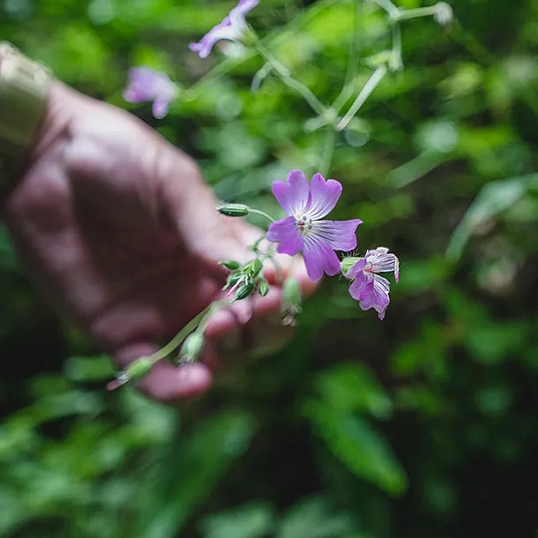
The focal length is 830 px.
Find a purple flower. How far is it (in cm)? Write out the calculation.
Location: (311, 223)
Edge pixels: (293, 170), (330, 274)
Apparent size = √((330 − 293)² + (274 − 170)²) = 110 px
Actual size ≈ 2.8 cm
Depth = focal length × actual size / apparent size = 830 × 2.8 / 110 = 21.1 cm
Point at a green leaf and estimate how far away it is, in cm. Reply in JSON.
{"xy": [493, 206], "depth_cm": 35.0}
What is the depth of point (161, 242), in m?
0.344
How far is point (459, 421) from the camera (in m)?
0.409
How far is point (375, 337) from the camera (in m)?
0.471
